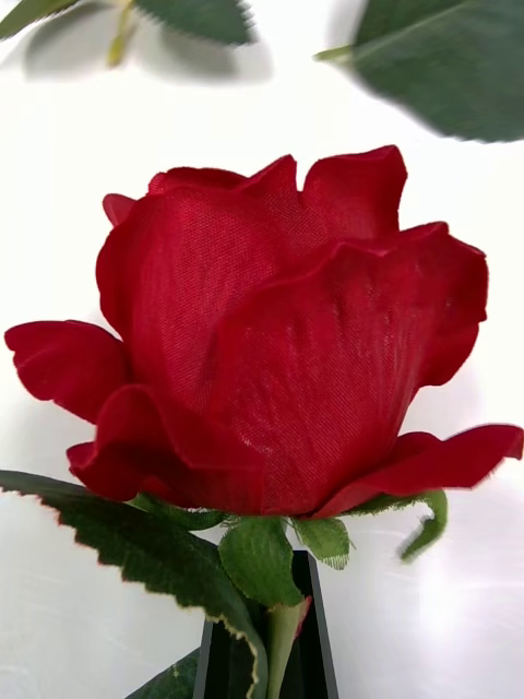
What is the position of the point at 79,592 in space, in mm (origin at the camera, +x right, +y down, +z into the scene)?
(-48, 66, 116)

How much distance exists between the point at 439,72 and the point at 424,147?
0.077 feet

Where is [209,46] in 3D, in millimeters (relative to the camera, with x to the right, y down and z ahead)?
(-17, -111, 155)

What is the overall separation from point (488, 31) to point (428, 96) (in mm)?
23

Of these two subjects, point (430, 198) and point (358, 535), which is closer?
point (358, 535)

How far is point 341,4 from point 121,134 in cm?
9.5

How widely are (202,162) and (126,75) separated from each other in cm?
4.7

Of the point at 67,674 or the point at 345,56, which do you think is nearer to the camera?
the point at 67,674

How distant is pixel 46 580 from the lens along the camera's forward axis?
0.117 meters

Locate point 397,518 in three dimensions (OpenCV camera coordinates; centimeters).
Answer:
(3.9, 4.6, 11.8)

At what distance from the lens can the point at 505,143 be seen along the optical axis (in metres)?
0.144

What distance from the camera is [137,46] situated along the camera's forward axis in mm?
156

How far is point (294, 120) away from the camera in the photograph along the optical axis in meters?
0.147

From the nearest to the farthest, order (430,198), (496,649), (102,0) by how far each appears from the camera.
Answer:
(496,649) < (430,198) < (102,0)

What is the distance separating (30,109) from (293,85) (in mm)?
94

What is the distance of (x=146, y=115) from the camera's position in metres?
0.149

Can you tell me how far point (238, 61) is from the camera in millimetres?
153

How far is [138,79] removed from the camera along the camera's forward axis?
15.3 cm

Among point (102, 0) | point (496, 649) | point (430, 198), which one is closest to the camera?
point (496, 649)

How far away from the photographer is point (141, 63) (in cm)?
15.4

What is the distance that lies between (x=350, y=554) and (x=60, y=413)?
93 millimetres

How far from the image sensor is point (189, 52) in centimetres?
15.5

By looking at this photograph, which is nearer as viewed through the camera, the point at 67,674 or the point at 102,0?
the point at 67,674
